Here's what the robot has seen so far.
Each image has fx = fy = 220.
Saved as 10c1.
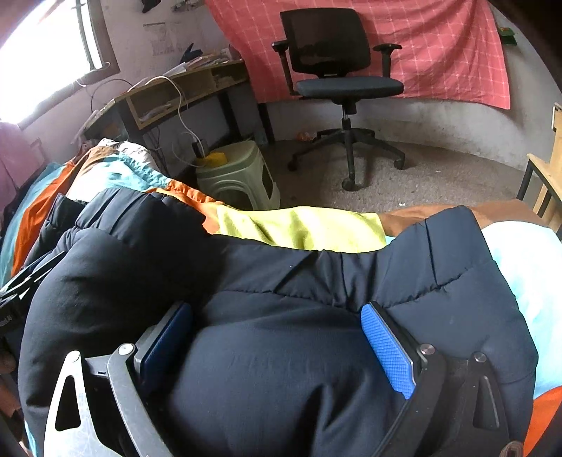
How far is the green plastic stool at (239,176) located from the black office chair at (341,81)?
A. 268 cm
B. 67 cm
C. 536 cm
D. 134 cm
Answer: B
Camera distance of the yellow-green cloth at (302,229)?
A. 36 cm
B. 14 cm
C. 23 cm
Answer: C
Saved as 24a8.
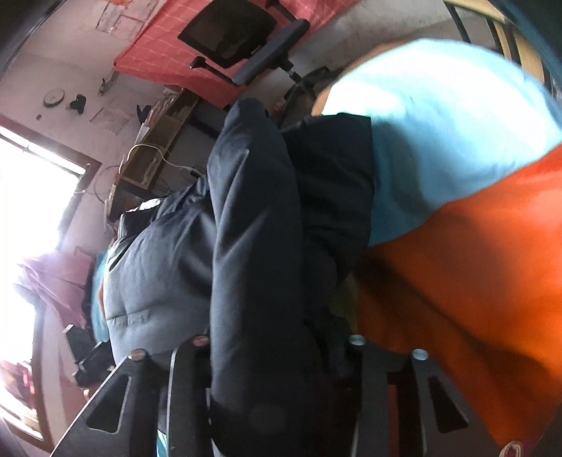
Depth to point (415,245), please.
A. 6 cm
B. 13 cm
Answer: B
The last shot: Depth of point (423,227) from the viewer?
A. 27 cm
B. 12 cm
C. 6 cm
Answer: B
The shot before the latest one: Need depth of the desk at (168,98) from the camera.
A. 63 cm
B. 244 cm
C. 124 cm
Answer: A
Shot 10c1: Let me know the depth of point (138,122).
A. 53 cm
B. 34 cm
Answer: A
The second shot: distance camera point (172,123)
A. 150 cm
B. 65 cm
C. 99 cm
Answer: C
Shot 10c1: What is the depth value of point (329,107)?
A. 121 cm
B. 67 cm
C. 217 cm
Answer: A
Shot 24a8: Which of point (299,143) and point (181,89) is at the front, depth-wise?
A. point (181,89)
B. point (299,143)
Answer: B
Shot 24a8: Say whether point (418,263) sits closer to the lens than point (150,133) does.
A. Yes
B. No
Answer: A
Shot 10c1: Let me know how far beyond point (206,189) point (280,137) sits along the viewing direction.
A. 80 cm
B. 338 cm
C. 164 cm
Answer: A
